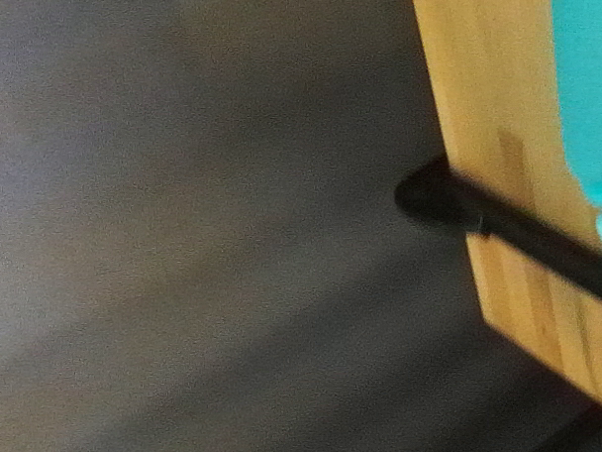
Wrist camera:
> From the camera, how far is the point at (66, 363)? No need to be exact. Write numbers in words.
Thirty-two inches
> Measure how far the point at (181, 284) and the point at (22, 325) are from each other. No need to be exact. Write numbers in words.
Five inches
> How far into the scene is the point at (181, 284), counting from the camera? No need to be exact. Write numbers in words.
Thirty-three inches
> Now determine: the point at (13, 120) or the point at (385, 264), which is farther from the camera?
The point at (385, 264)
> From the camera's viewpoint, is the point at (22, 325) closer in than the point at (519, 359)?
Yes
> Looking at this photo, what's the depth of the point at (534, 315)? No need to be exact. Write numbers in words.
Thirty-three inches
